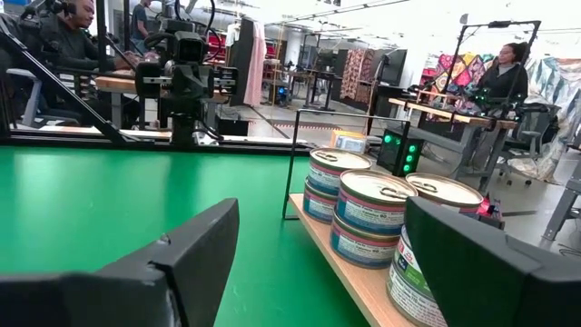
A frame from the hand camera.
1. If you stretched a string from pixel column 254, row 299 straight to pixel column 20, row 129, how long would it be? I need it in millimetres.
around 700 millimetres
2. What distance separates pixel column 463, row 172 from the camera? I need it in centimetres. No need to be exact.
around 329 centimetres
